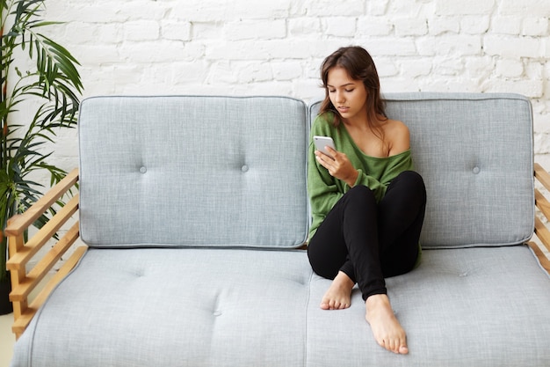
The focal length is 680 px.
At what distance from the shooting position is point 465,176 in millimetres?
2270

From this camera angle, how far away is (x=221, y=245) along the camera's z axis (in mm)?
2277

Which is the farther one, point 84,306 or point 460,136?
point 460,136

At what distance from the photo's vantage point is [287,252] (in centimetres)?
228

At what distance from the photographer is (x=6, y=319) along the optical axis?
2705 mm

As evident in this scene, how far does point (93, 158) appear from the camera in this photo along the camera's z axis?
7.48 ft

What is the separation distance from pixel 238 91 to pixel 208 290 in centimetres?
108

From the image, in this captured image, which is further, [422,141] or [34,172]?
[34,172]

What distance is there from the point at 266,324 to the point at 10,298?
69 centimetres

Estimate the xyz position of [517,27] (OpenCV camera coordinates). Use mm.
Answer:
(958, -616, 2701)

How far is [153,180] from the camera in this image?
2.28m

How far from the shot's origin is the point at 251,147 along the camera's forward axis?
229cm

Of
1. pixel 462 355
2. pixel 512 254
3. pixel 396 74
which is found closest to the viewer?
pixel 462 355

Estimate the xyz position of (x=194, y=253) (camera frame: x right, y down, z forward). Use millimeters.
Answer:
(-261, 228, 2213)

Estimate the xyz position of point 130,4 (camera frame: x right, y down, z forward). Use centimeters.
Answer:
(-58, -71, 272)

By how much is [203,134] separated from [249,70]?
58 centimetres

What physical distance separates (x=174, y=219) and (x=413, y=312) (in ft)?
2.84

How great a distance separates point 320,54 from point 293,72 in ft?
0.42

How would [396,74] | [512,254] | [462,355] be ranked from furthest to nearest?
[396,74], [512,254], [462,355]

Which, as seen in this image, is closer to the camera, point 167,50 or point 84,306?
point 84,306

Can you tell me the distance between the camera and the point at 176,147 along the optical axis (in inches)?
90.1

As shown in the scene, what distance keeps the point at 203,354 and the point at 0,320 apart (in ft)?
4.32

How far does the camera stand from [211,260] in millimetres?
2156
